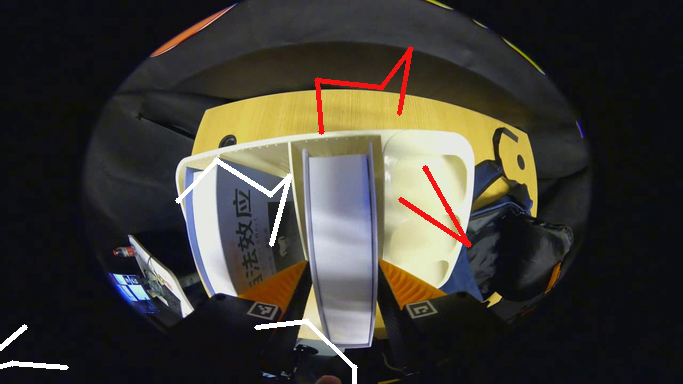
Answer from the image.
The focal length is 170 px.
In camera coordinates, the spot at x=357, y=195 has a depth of 0.10m.
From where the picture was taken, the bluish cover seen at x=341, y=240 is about 0.09m away.
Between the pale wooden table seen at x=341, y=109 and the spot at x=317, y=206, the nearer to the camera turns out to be the spot at x=317, y=206.
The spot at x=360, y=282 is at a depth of 0.09m.
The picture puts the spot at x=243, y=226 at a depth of 0.10m.
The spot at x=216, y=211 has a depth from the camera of 0.08m.
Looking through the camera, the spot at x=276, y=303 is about 0.07m away.
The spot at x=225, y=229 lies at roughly 0.08m from the camera.
